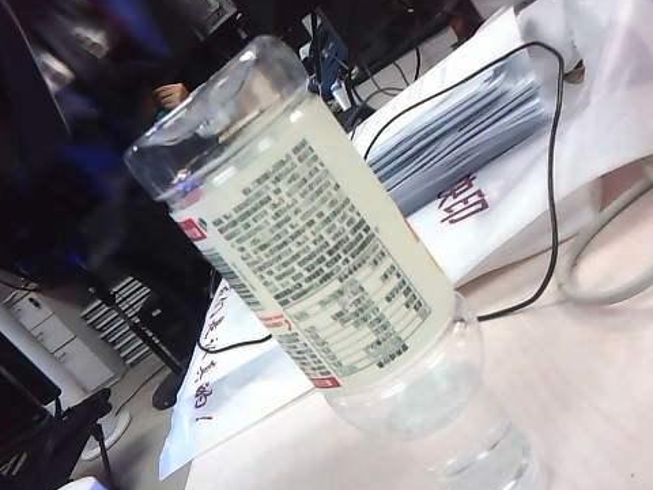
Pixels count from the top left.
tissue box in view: 0
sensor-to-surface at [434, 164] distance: 49 centimetres
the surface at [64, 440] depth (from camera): 221 centimetres
